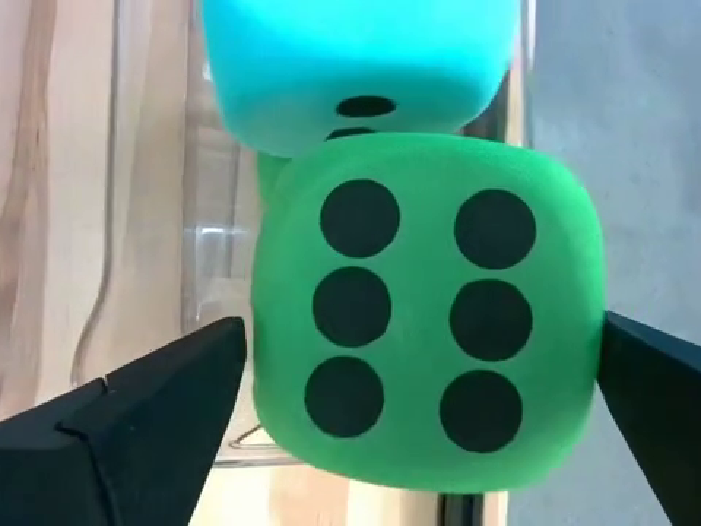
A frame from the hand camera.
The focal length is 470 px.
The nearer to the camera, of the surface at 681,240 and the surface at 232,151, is the surface at 232,151.
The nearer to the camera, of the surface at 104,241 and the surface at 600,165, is the surface at 104,241.
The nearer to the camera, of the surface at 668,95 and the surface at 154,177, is the surface at 154,177.
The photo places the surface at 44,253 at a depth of 24.7 centimetres.
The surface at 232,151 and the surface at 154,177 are 4.3 centimetres apart.
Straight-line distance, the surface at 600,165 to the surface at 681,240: 32.6 centimetres.
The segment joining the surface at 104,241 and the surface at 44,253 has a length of 2.8 centimetres.
